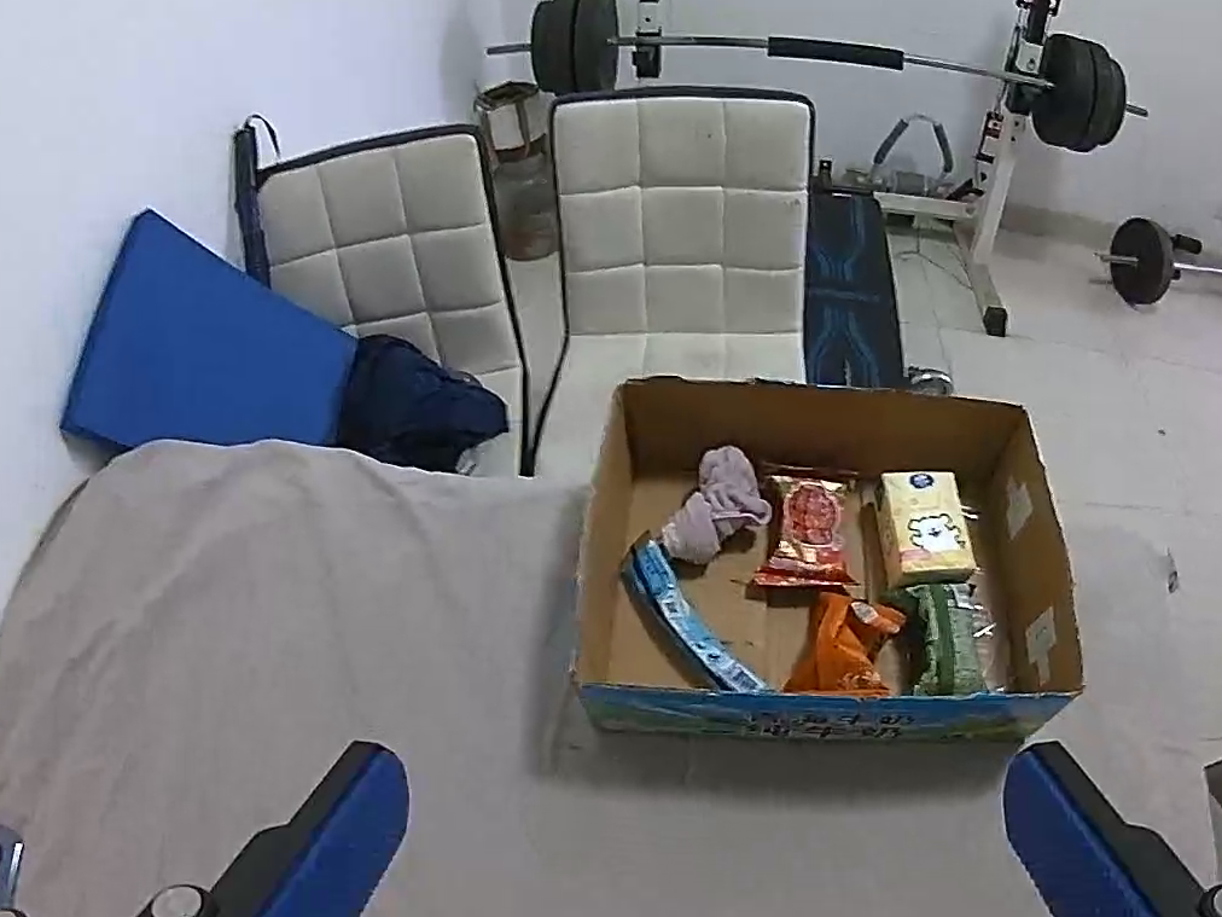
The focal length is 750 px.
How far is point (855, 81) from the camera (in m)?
1.659
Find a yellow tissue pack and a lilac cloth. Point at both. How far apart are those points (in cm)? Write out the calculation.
Yellow tissue pack: pixel (921, 514), depth ≈ 52.9 cm
Lilac cloth: pixel (727, 503), depth ≈ 54.2 cm
Offset in the image plane ≈ 14.3 cm
Depth offset = 54.2 − 52.9 = 1.3 cm
Straight-line distance = √(offset in the image plane² + depth offset²) = √(14.3² + 1.3²) = 14.4 cm
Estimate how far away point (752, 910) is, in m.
0.416
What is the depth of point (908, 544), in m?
0.517
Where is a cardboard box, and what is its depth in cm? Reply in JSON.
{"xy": [667, 422], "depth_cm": 56.3}
